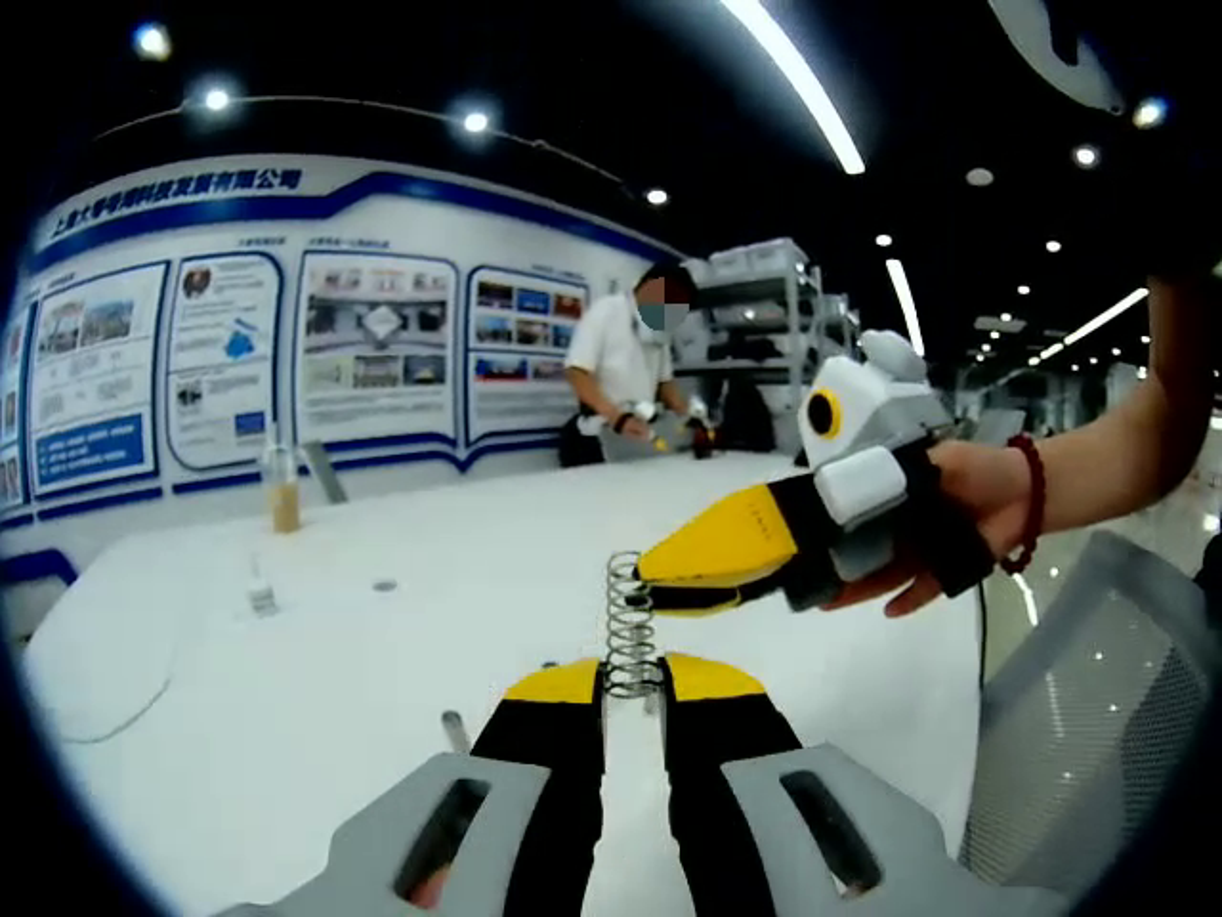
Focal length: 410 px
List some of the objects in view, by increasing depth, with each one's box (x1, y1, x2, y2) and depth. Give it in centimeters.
- small metal cylinder: [441, 711, 472, 755], 16.8 cm
- clear plastic bottle: [262, 424, 300, 533], 58.6 cm
- gray mesh chair: [598, 413, 691, 462], 159.6 cm
- gray metal shelf: [676, 266, 823, 403], 251.9 cm

